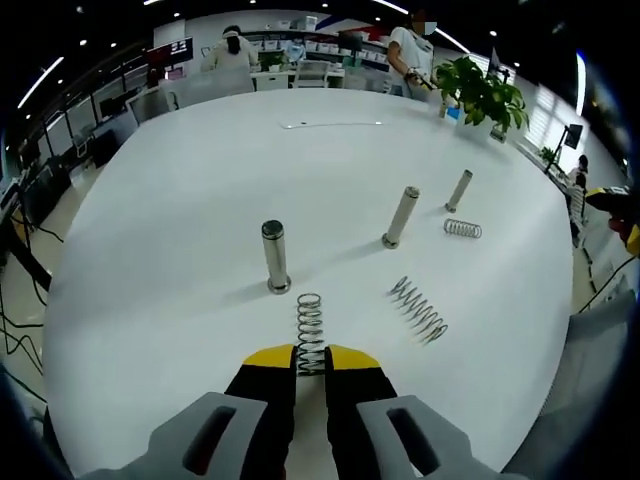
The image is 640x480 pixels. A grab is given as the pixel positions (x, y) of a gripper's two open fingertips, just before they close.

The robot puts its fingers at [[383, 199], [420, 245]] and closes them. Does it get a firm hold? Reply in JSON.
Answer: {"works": true}

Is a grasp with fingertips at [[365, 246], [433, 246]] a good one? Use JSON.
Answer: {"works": false, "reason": "misses"}

